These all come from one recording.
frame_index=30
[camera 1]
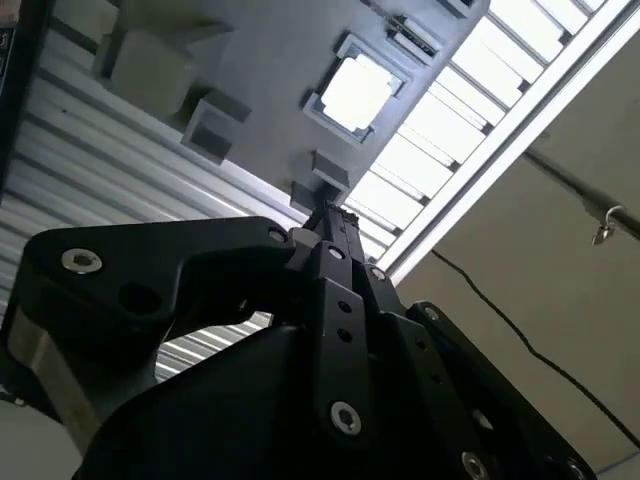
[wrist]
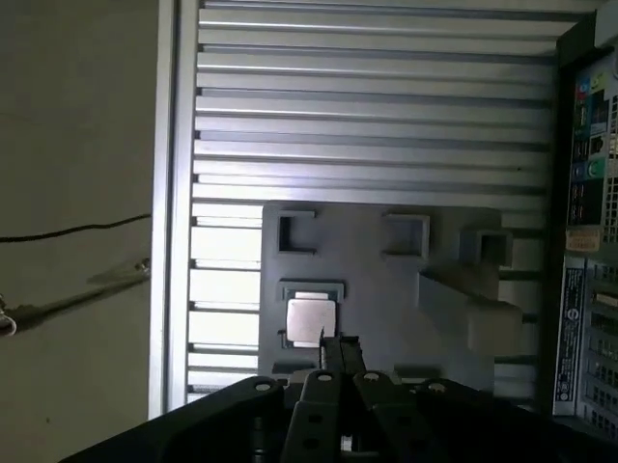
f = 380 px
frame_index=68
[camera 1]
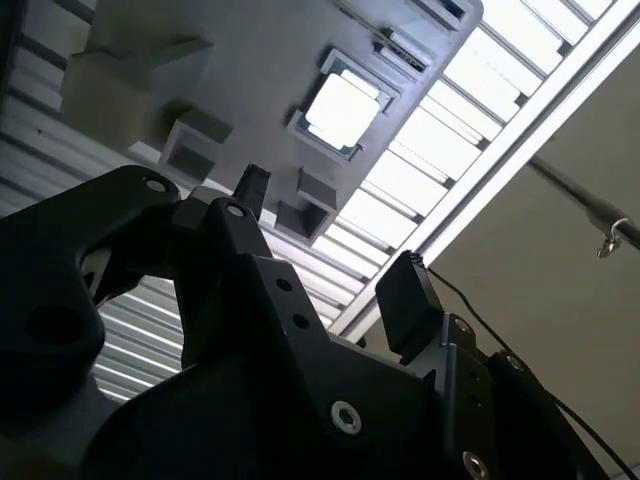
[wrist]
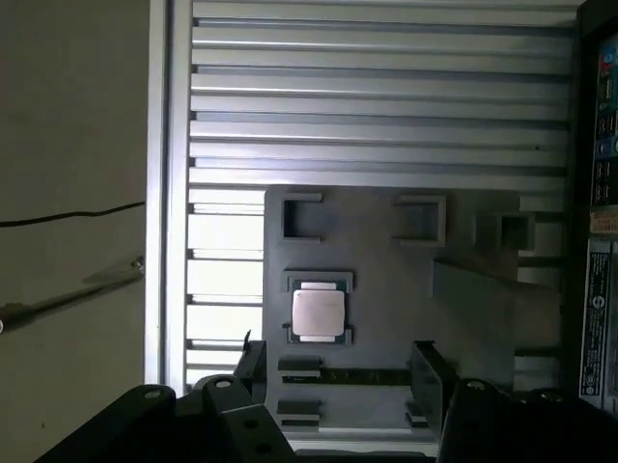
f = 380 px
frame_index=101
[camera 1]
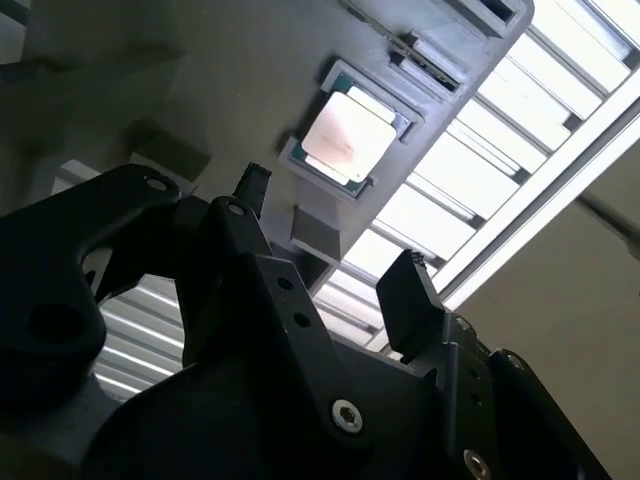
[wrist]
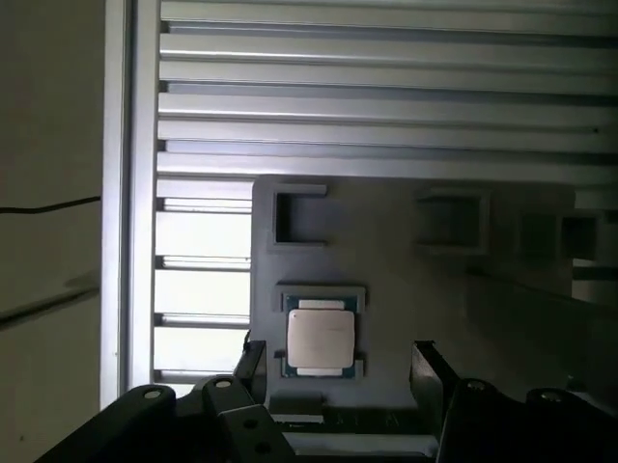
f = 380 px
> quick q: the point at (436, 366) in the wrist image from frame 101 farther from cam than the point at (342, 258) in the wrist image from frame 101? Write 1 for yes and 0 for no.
0
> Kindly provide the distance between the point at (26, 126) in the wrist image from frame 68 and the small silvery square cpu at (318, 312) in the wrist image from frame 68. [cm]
126.2
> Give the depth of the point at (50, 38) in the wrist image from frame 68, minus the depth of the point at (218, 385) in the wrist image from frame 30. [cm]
78.2
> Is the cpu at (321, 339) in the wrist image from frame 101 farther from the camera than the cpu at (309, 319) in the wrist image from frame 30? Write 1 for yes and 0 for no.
0
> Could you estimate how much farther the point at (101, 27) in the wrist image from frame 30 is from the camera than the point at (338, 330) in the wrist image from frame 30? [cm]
81.7
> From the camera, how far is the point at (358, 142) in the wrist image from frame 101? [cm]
25.9
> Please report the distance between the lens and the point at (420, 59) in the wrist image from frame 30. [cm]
34.6
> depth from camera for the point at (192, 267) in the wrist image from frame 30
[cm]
35.7
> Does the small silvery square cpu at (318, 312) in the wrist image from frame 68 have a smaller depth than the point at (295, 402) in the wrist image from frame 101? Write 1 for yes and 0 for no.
0
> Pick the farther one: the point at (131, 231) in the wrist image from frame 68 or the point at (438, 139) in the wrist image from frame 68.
point at (131, 231) in the wrist image from frame 68
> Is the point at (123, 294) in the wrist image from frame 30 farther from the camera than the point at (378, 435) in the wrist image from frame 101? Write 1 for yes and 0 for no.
1
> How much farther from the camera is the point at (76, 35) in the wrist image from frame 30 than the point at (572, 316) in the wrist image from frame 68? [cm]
85.4
